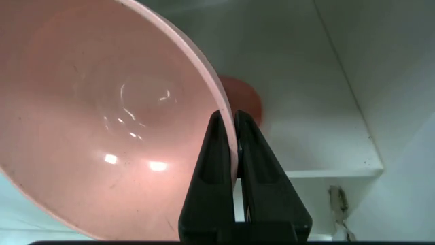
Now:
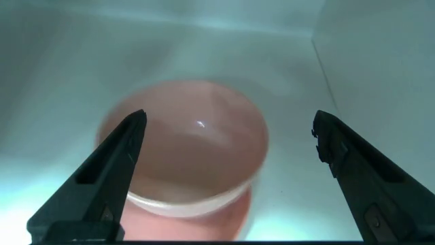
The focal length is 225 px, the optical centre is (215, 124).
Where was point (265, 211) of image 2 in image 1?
[271, 120]
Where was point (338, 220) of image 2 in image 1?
[325, 113]
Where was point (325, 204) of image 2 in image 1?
[315, 106]
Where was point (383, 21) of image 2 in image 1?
out of view
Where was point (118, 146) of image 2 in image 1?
on the gripper
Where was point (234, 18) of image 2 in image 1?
out of view
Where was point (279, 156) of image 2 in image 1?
[279, 84]
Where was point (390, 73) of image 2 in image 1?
out of view
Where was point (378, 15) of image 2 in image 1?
out of view
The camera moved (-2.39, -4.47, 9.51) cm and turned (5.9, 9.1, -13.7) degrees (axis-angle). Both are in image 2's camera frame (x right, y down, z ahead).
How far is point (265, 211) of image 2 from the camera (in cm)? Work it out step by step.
Same point in image 1: (271, 120)
Lens distortion: small
Corrected for the turn = (271, 120) rotated by (-5.9, -9.1, 13.7) degrees = (231, 152)
Shift in y = 152 - 211 = -59 px
Pixels from centre = 152 - 124 = 28 px
Depth = (focal length × move down - pixels from centre × move ahead) / shift = (225 × (-4.47) - 28 × 9.51) / (-59) = (-1005.75 - 266.28) / (-59) = -1272.03 / (-59) = 21.6 cm
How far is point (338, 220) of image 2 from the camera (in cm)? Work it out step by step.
Same point in image 1: (325, 113)
Lens distortion: small
Corrected for the turn = (325, 113) rotated by (-5.9, -9.1, 13.7) degrees = (281, 157)
Shift in y = 157 - 220 = -63 px
Pixels from centre = 157 - 124 = 33 px
Depth = (focal length × move down - pixels from centre × move ahead) / shift = (225 × (-4.47) - 33 × 9.51) / (-63) = (-1005.75 - 313.83) / (-63) = -1319.58 / (-63) = 20.9 cm
